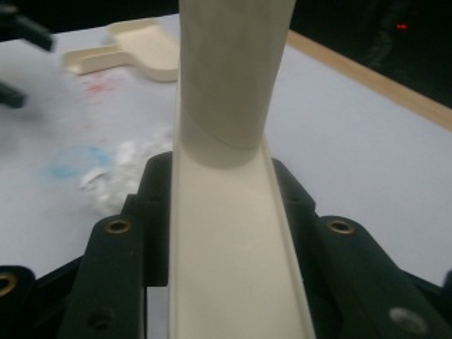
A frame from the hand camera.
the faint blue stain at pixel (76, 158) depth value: 11.5 in
